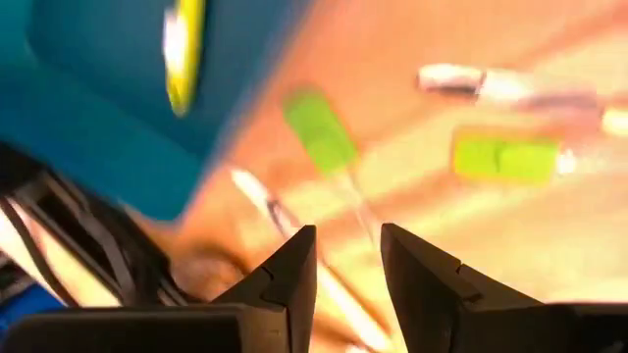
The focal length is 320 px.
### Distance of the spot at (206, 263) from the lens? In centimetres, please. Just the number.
31.5

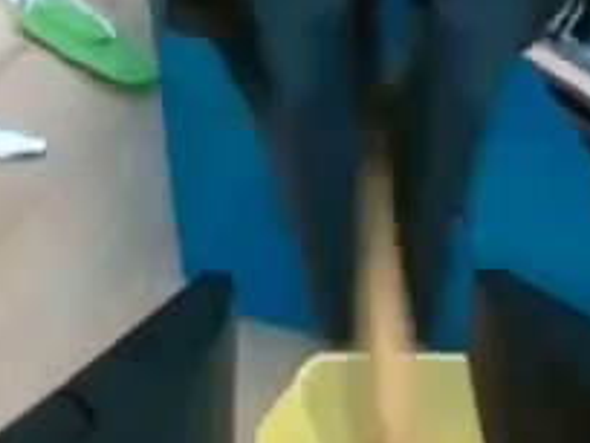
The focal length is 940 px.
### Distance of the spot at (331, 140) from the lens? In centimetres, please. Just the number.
14.7

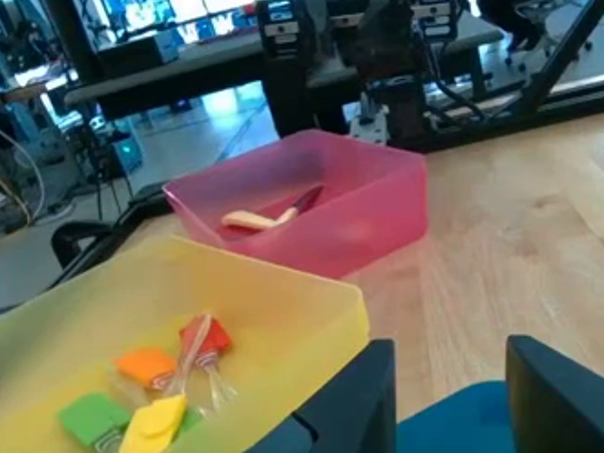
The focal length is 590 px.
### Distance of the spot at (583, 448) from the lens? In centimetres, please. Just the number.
6.7

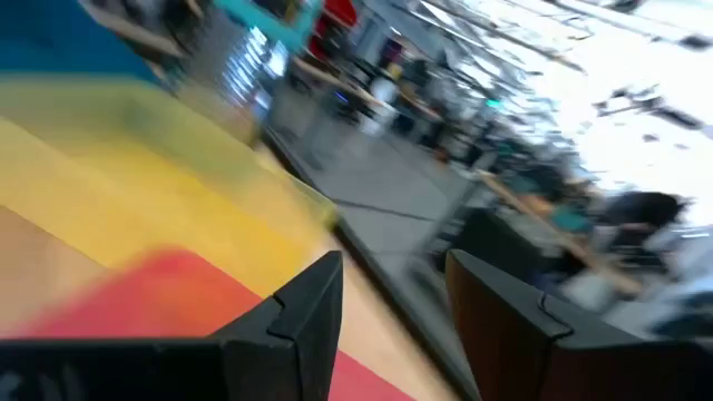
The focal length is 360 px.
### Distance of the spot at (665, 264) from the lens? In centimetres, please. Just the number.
213.6

